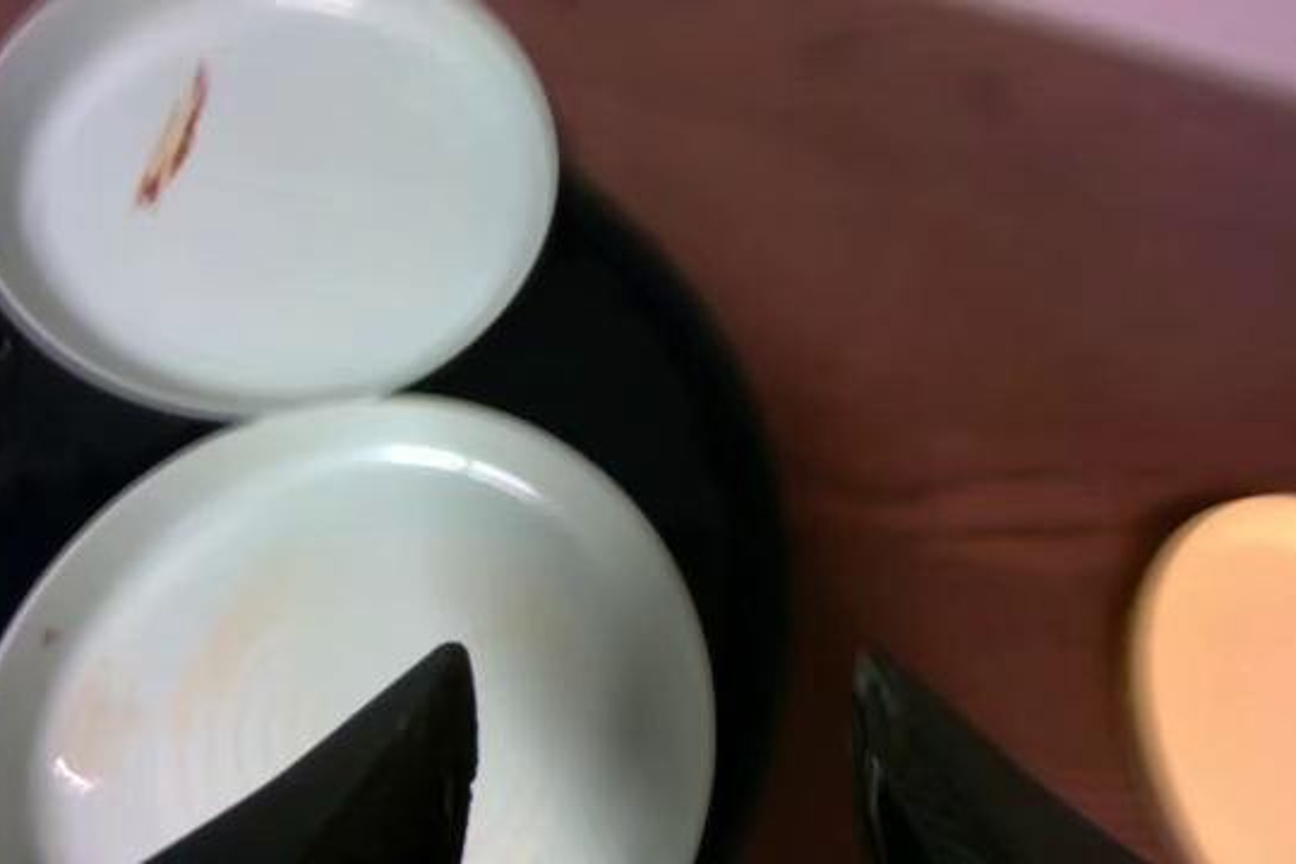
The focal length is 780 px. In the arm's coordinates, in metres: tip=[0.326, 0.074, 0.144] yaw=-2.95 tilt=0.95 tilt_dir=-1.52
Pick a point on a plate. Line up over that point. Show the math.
Plate: at (375, 529)
Going straight down, the gripper lands at: (559, 798)
Offset right in the picture ≈ -0.061 m
Offset up in the picture ≈ 0.074 m
Picture right, in the arm's axes = (cos(yaw), sin(yaw)) = (cos(-2.95), sin(-2.95)) = (-0.982, -0.190)
Picture up, in the arm's axes = (-sin(yaw), cos(yaw)) = (0.190, -0.982)
Move = offset right × picture right + offset up × picture up = -0.061 × (-0.982, -0.190) + 0.074 × (0.190, -0.982) = (0.074, -0.061) m
Goal = tip + move = (0.326, 0.074) + (0.074, -0.061) = (0.400, 0.013) m
Length of the move = √(0.074² + (-0.061)²) = 0.096 m
Already lined up (within 0.02 m)? 0.096 ≥ 0.02, so no
